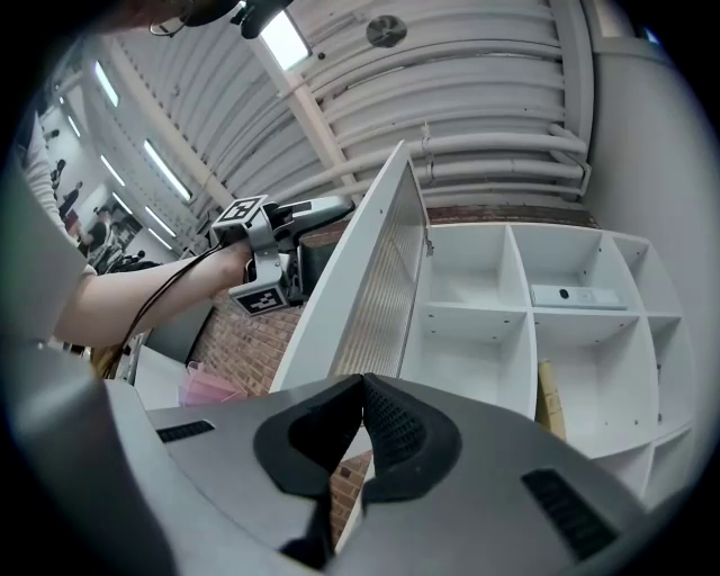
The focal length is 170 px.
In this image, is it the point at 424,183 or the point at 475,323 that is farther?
the point at 424,183

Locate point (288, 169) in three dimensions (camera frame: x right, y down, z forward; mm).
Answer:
(-814, -1287, 1567)

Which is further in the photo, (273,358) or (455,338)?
(273,358)

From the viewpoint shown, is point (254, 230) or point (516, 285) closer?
point (254, 230)

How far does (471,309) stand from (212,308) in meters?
2.715

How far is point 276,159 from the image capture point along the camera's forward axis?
1.484 meters

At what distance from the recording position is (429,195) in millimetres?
1094

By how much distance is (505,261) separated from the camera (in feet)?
1.590

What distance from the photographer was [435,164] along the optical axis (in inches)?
36.11

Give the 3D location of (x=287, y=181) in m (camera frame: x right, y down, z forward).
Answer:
(-0.873, -1.215, 1.699)

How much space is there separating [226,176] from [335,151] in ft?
6.083

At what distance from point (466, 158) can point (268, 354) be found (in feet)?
5.943

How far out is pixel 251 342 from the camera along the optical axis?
113.5cm

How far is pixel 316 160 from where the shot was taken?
4.609 ft

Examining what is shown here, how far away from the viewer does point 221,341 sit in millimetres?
1334

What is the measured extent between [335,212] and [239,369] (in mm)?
1416

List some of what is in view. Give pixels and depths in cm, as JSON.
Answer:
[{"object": "shelves", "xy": [518, 326], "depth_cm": 34.6}]

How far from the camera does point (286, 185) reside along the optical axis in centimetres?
174.6
